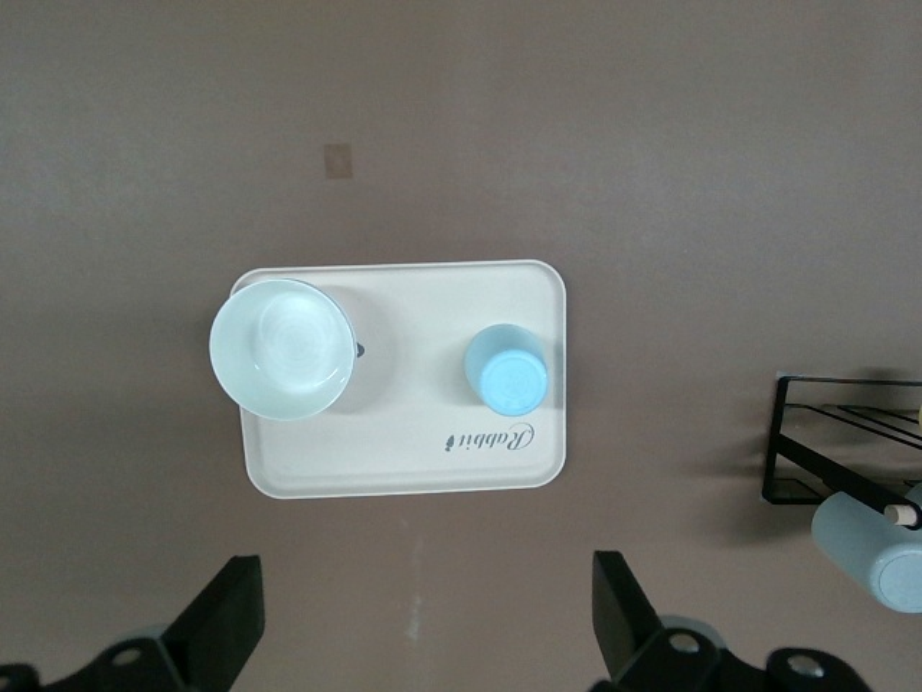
The vertical direction in the image that takes the gripper toward the light blue cup at (504, 359) is up.
The correct sideways move for the gripper to avoid the light blue cup at (504, 359) is to the left.
Best lateral move for the gripper to line up with the white tray at (408, 428): left.
